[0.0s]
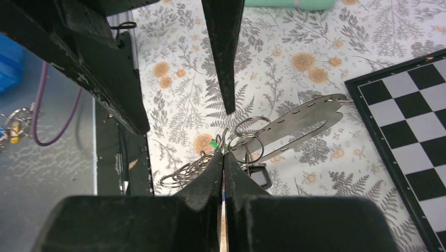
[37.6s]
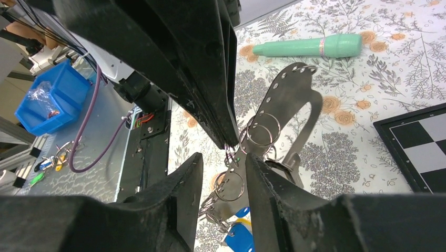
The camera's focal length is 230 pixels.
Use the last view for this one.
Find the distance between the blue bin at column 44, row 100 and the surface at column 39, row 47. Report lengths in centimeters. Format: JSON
{"estimate_cm": 71.3}
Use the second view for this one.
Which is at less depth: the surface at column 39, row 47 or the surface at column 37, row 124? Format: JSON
{"estimate": "surface at column 37, row 124"}
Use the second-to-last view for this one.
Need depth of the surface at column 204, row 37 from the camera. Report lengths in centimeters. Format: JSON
{"estimate_cm": 50.8}
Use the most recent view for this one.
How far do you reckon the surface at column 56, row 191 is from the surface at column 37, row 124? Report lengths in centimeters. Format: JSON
{"estimate_cm": 31.0}
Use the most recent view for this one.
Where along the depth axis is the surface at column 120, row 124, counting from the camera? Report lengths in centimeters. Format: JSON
{"estimate_cm": 62.2}
